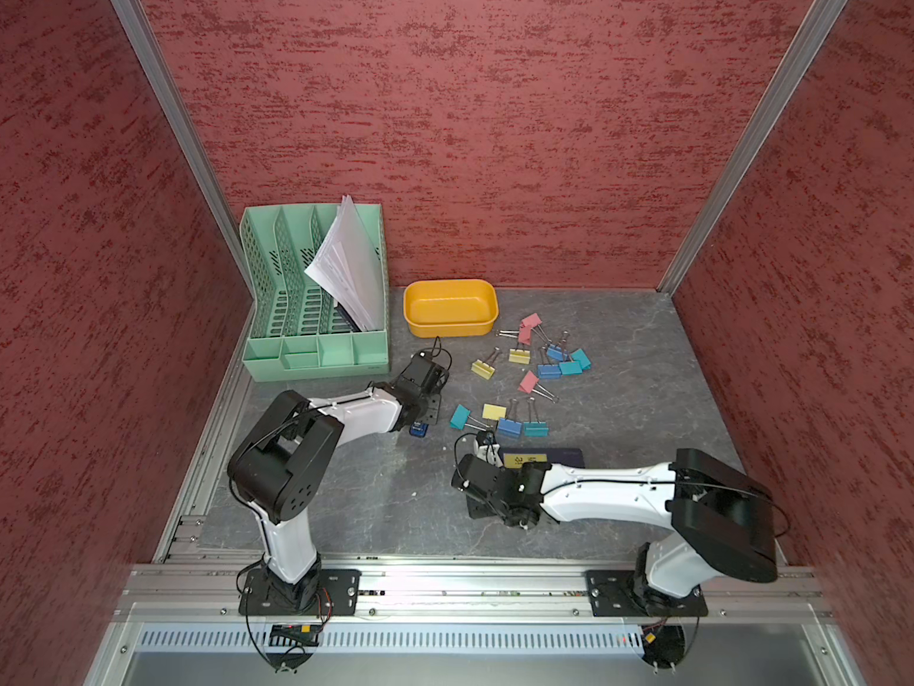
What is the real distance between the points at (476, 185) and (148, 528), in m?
0.987
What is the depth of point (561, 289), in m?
1.247
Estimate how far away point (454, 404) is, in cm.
99.0
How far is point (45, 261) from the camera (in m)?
0.600
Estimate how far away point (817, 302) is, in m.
0.768
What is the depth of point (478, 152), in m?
0.943
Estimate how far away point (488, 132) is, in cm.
90.7
